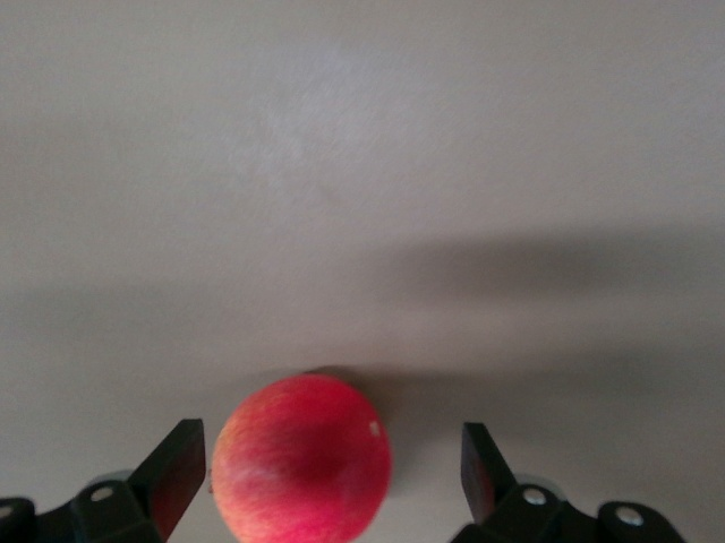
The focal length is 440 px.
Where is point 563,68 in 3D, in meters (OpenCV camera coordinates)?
(0.085, -0.088, 0.187)

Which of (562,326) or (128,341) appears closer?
(562,326)

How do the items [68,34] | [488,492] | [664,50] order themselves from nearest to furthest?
[488,492], [664,50], [68,34]

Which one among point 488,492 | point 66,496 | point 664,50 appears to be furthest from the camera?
point 66,496

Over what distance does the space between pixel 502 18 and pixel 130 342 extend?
0.815 feet

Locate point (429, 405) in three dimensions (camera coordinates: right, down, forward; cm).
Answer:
(3.3, 6.7, 22.3)

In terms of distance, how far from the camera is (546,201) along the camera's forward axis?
0.646 feet

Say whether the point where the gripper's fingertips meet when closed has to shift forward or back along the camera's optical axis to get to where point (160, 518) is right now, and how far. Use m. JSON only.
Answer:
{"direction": "back", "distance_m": 0.046}

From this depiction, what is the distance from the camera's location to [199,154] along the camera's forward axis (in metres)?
0.219

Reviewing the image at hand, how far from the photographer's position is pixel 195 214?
225 millimetres

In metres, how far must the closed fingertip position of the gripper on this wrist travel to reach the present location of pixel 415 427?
0.075

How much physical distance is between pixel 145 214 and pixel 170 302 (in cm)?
4.9

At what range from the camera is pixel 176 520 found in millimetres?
128

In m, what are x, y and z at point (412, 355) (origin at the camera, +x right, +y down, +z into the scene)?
(0.024, 0.041, 0.220)

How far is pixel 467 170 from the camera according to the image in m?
0.200

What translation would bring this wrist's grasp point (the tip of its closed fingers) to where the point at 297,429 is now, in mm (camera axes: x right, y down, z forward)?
(-17, 4, 15)

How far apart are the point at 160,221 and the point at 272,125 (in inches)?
3.11

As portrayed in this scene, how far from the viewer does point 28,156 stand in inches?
9.29

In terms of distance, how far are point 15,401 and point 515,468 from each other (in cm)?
29.5

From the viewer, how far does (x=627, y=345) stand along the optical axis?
0.202 meters

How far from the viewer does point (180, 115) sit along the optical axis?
0.218 meters

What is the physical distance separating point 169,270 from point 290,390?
0.323ft

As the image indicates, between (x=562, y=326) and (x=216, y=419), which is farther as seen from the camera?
(x=216, y=419)

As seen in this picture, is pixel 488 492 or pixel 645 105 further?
pixel 645 105

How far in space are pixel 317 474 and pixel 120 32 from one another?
0.229 metres

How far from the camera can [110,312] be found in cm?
24.4

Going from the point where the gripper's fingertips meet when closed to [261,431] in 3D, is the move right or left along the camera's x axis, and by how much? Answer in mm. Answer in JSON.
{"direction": "left", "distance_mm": 32}
